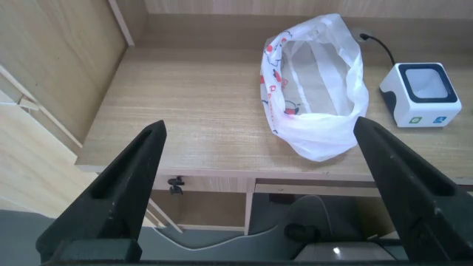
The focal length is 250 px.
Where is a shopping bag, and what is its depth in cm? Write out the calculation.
Position in the image: (318, 81)
Endpoints: (262, 99), (364, 80)
Size in the image = √((364 - 262)² + (99 - 80)²) = 104 px
Physical size ≈ 21.0 cm
Distance = focal length × physical size / size in the image = 250 × 21.0 / 104 = 50.5 cm
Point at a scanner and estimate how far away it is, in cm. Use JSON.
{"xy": [420, 93], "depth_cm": 43.7}
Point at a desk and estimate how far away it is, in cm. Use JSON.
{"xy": [185, 111], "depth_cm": 48.6}
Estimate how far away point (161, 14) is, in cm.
67.2
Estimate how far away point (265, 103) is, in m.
0.461
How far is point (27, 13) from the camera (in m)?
0.354
